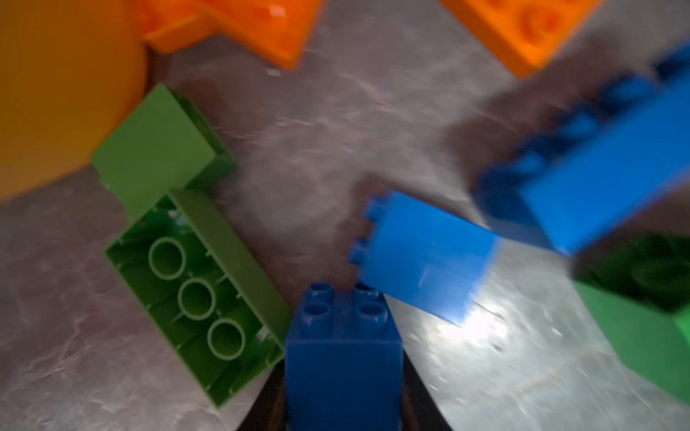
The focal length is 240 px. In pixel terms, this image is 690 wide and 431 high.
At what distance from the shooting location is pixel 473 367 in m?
0.096

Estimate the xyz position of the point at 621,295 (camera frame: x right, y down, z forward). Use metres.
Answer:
(0.090, 0.024, 0.078)

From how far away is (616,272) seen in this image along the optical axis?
0.084 meters

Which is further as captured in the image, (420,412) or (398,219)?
(398,219)

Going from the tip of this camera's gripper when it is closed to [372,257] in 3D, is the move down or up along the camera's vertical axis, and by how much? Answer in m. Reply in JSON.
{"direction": "up", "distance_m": 0.037}

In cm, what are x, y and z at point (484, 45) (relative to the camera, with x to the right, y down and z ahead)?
(5.3, -5.8, 9.0)

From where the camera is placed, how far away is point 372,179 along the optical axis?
0.096m

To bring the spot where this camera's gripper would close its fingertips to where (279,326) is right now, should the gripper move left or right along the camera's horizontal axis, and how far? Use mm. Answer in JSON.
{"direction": "left", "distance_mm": 20}

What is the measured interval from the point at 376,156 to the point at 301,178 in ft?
0.102

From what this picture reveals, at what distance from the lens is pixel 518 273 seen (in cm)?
9.3

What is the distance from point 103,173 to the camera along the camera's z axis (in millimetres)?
86

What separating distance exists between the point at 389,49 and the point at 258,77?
0.171 feet

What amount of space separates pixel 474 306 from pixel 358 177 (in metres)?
0.066

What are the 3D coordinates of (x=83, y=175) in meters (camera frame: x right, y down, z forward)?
(-0.112, -0.016, 0.105)

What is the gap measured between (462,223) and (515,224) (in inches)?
0.58

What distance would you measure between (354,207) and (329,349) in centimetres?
5.0

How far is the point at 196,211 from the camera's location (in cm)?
8.1

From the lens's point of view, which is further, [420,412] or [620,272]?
[620,272]

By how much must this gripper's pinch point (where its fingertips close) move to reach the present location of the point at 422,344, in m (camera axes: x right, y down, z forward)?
(0.033, -0.002, 0.003)

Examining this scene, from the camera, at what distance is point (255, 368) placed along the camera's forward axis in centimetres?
8.5

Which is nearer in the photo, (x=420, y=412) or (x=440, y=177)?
(x=420, y=412)

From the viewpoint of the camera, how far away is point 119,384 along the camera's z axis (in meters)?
0.109

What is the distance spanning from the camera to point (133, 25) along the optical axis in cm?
8.5

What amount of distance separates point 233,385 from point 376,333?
0.057m

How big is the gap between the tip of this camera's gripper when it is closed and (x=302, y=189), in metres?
0.062
